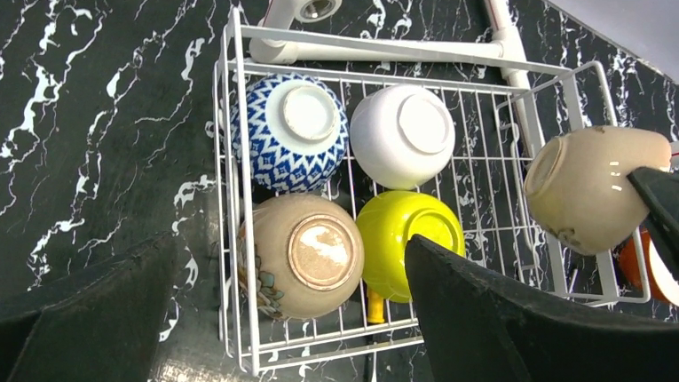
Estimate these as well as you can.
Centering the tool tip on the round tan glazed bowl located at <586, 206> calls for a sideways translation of 233 millimetres right.
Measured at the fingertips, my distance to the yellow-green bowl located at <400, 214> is 219 millimetres.
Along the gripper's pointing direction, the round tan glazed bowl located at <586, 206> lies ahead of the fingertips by 104 millimetres.
